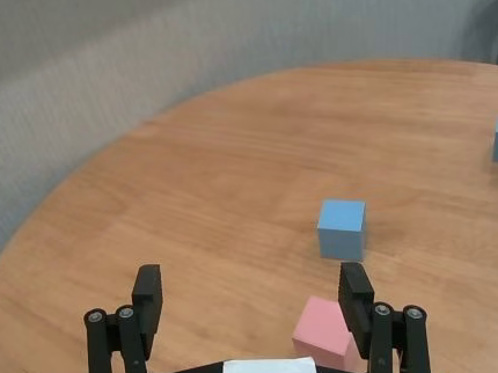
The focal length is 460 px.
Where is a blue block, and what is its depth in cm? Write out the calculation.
Position in the image: (341, 225)
Edges: (317, 229), (365, 229)
Size in pixels = 365 - 317 = 48 px
Actual size: about 3.1 cm
Depth = focal length * actual size / size in pixels = 460 * 3.1 / 48 = 29.7 cm
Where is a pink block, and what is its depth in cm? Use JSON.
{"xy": [321, 337], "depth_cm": 24.4}
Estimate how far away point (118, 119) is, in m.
0.55
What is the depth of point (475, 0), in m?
1.11
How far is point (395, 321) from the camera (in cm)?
14.3
